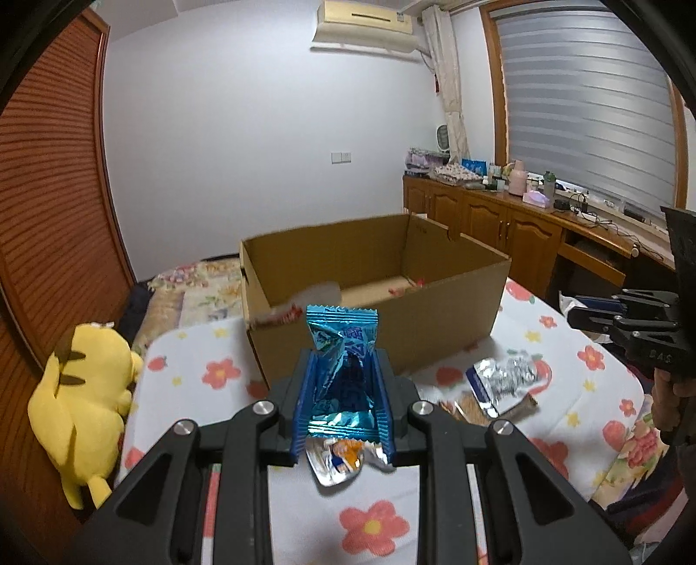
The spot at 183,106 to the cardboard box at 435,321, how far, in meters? 2.12m
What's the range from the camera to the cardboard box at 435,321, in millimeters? 267mm
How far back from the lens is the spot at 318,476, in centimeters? 19cm
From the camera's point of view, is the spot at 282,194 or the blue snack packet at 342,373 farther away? the spot at 282,194
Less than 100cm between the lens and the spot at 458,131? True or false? false
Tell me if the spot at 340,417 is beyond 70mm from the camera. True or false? true
